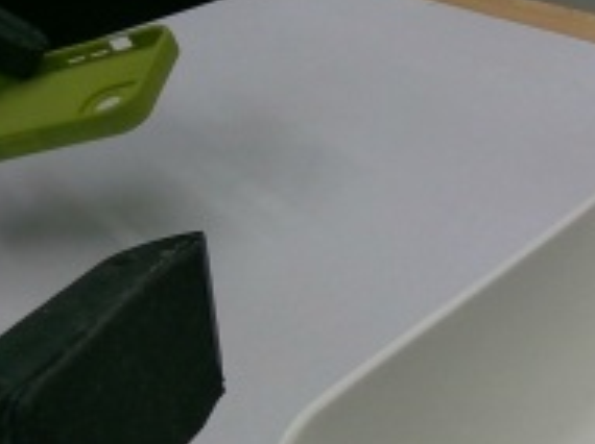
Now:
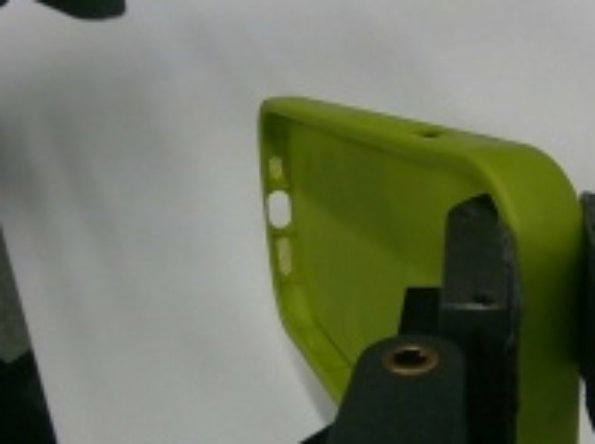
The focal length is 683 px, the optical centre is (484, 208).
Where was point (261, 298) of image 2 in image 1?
hidden
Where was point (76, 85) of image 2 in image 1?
out of view
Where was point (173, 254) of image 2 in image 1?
out of view
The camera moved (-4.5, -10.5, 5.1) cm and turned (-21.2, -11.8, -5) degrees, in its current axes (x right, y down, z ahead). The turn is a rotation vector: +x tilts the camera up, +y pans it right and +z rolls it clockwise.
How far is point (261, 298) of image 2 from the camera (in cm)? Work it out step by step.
In image 1: hidden, so can't triangulate
Depth ≈ 27.3 cm
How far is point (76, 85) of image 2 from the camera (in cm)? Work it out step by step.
In image 1: out of view, so can't triangulate
Depth ≈ 36.7 cm
